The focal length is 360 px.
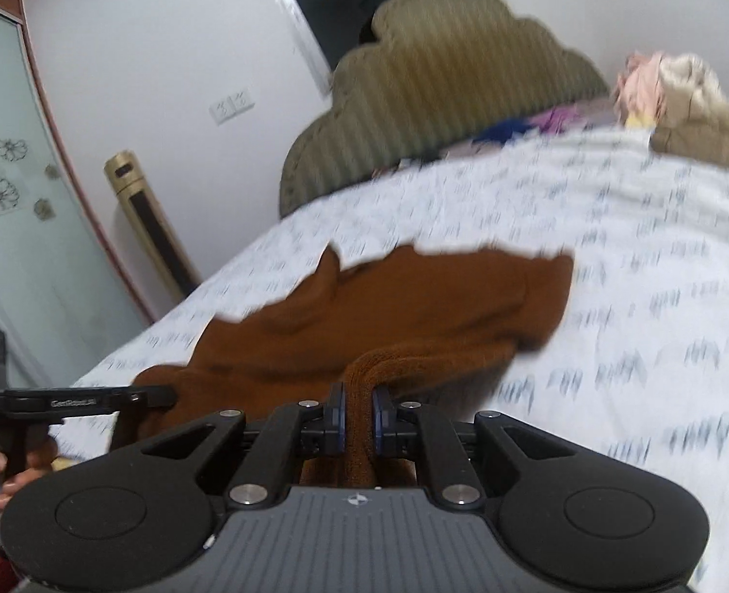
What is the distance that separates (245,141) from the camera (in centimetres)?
131.0

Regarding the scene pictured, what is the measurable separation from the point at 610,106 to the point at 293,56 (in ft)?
4.957

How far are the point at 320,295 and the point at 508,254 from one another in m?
0.230

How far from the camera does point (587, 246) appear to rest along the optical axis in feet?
1.085

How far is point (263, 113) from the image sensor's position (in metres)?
1.295

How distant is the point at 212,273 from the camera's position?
4.708 feet

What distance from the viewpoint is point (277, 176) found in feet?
4.563

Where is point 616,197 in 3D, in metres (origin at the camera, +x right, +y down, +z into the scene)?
(0.328, -0.129, 0.373)

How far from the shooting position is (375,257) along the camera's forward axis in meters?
0.526

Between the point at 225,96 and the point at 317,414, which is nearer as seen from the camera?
the point at 317,414

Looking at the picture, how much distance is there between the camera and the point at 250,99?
1.259 m

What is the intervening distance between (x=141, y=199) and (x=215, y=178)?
0.343 meters

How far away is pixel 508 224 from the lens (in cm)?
46.2

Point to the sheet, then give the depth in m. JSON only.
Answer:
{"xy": [652, 295], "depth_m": 0.230}

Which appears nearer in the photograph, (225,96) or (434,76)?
(225,96)

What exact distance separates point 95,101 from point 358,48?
1152 mm

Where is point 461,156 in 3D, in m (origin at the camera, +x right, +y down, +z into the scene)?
(0.357, -0.512, 1.214)

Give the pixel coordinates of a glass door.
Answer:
(7, 222)
